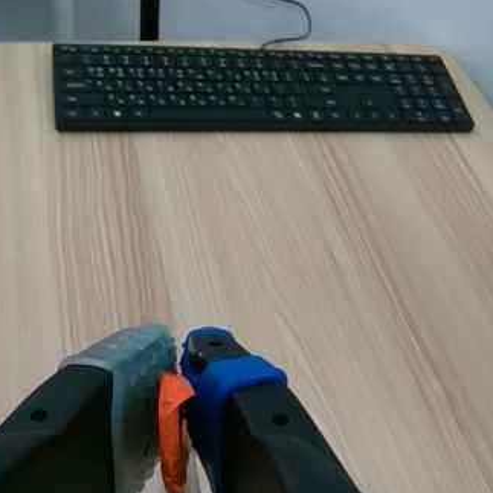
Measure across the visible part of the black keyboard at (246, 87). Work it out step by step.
Physical size ≈ 41.2 cm
Opposite edges: (54, 87), (456, 89)
Size in pixels = √((456 − 54)² + (89 − 87)²) = 402 px
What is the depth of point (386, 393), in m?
0.418
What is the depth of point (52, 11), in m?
0.907
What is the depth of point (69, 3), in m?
0.895
